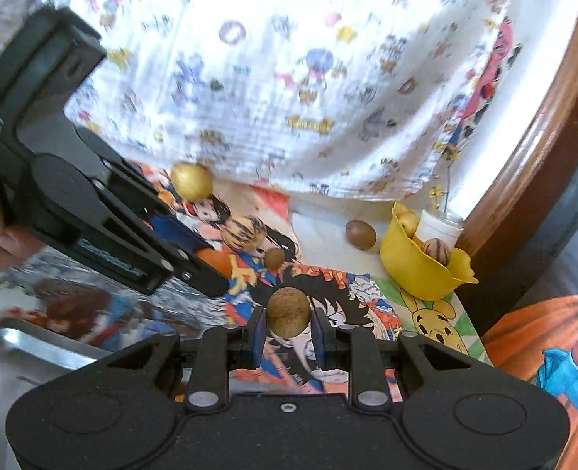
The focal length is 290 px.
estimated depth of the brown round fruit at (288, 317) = 0.145 m
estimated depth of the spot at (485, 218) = 0.516 m
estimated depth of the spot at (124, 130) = 0.346 m
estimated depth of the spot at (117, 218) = 0.114 m
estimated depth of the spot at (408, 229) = 0.504 m
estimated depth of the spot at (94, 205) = 0.105 m
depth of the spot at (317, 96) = 0.369 m
